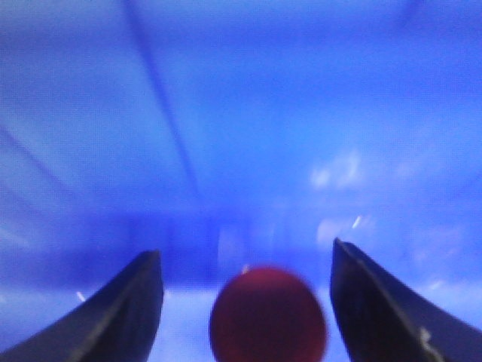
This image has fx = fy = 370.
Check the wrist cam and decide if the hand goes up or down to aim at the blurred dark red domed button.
Down

